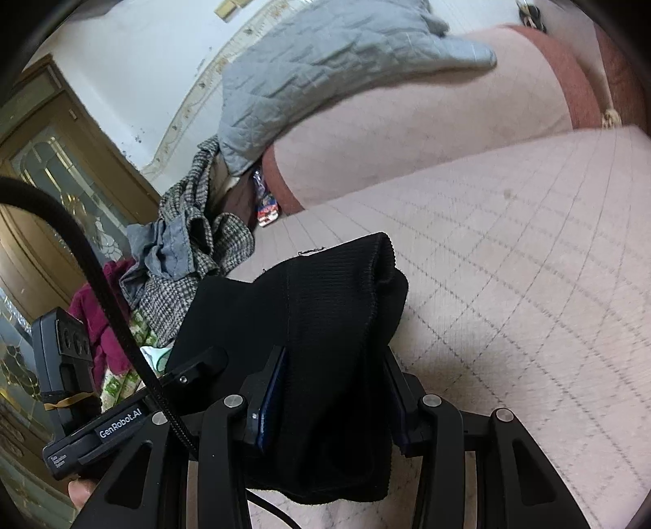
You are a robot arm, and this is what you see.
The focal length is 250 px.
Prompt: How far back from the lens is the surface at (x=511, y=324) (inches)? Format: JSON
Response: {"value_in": 5.6}

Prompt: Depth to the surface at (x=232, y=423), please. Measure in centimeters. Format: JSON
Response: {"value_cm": 6.8}

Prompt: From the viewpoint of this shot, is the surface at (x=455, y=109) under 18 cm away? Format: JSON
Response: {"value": false}

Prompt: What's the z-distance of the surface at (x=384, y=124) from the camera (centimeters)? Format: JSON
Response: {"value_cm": 37.5}

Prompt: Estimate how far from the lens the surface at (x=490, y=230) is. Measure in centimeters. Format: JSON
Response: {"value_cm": 20.4}

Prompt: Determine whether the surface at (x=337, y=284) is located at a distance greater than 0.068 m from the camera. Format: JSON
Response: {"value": true}

